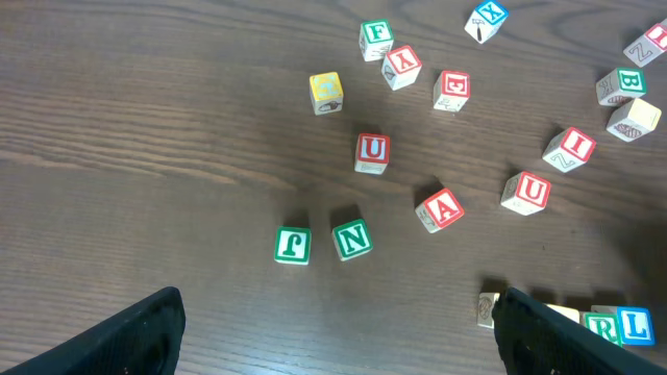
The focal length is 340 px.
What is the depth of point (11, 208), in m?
0.33
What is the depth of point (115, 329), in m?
0.07
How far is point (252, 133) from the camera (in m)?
0.36
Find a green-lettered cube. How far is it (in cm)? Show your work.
Position in the image: (293, 240)
Opposite edges: (291, 262), (294, 227)
Span in pixels = sqrt((294 - 291)**2 + (262 - 227)**2) = 35 px
Real span ~ 3.1 cm
Distance from the camera = focal length * real span / span in pixels = 340 * 3.1 / 35 = 30.1 cm
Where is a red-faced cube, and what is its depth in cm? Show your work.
Position in the image: (439, 211)
Opposite edges: (422, 222), (456, 200)
Span in pixels = sqrt((456 - 422)**2 + (222 - 200)**2) = 40 px
Real span ~ 3.9 cm
Distance from the camera = focal length * real span / span in pixels = 340 * 3.9 / 40 = 33.1 cm
